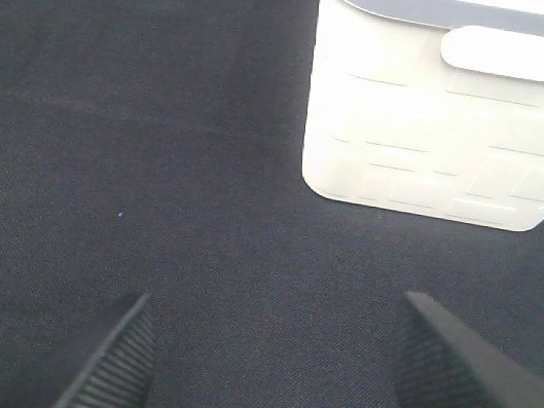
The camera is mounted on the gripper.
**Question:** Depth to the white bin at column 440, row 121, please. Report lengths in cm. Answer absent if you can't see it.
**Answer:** 34.7 centimetres

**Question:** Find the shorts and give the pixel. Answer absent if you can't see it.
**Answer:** absent

